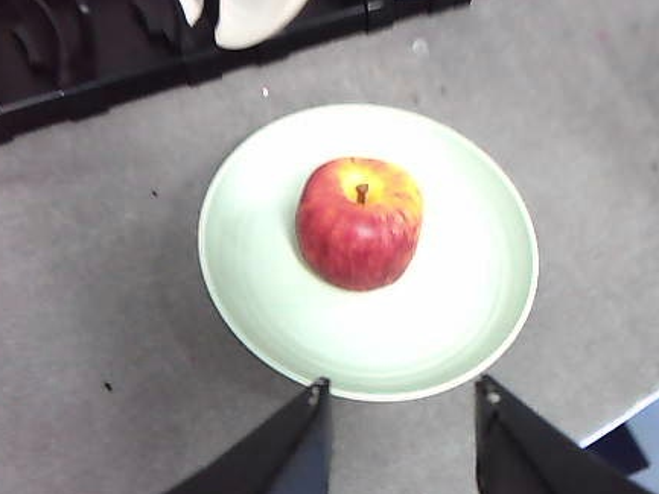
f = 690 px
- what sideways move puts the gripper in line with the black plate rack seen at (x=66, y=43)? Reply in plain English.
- 210 millimeters left.
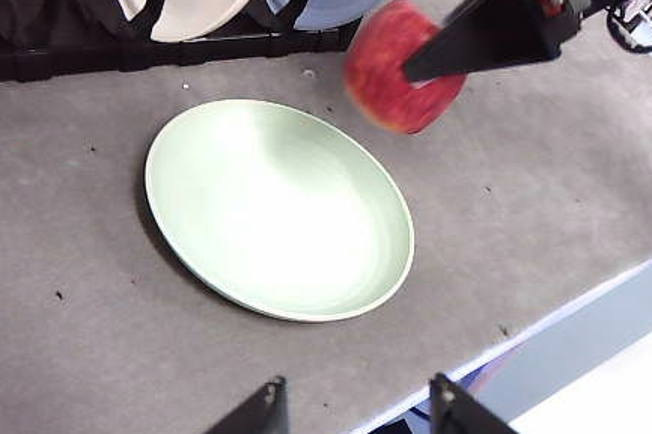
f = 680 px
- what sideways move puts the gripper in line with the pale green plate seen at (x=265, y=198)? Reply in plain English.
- 69 millimeters left.
